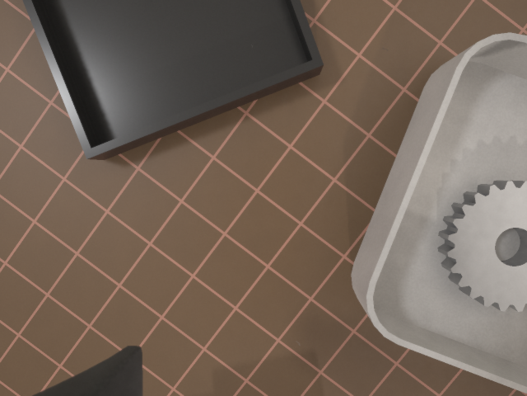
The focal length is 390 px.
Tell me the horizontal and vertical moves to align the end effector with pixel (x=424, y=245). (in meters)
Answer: 0.038 metres to the right, 0.022 metres up
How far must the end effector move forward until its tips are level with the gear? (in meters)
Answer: 0.049 metres
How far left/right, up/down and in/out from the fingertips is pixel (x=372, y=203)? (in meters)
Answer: 0.019 metres to the right, 0.038 metres up, 0.063 metres forward
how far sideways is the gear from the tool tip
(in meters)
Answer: 0.054 metres to the right
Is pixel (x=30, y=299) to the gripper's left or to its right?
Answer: left
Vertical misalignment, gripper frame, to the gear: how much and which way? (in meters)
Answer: 0.025 metres up
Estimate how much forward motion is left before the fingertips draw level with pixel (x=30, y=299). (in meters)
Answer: 0.067 metres
